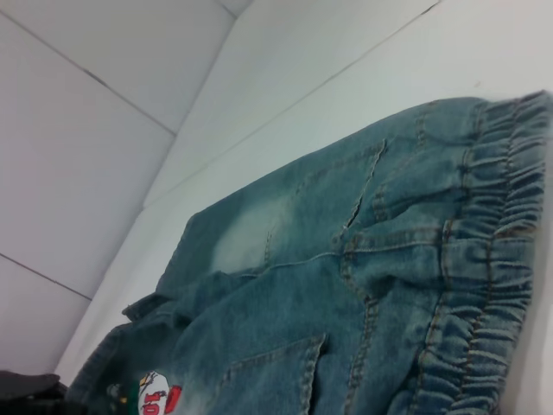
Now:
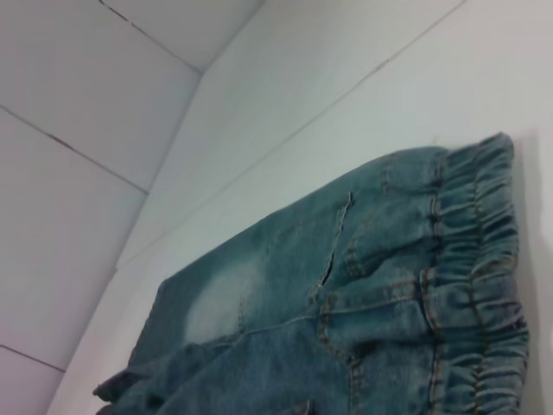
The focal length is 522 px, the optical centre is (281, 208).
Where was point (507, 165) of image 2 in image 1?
[545, 124]
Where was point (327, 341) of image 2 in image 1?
[348, 277]
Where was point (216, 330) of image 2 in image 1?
[242, 263]
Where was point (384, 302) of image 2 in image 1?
[404, 244]
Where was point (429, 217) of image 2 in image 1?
[459, 168]
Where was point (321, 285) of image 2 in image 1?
[347, 227]
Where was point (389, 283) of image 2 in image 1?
[412, 227]
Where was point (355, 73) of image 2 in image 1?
[401, 19]
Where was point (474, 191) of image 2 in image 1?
[508, 146]
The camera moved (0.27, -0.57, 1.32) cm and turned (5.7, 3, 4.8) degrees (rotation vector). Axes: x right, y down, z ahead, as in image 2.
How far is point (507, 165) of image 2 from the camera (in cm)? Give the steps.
In image 1: (545, 124)
Lens distortion: small
Without the rotation = (545, 124) rotated by (-5.7, -3, -4.8) degrees = (503, 158)
Shift in y = 158 - 165 = -7 px, too small to triangulate
Estimated depth ≈ 29.7 cm
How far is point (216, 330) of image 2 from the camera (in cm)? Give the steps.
In image 1: (242, 263)
Lens distortion: small
Without the rotation = (242, 263) rotated by (-5.7, -3, -4.8) degrees = (221, 321)
Shift in y = 321 - 330 = -9 px, too small to triangulate
Estimated depth ≈ 49.7 cm
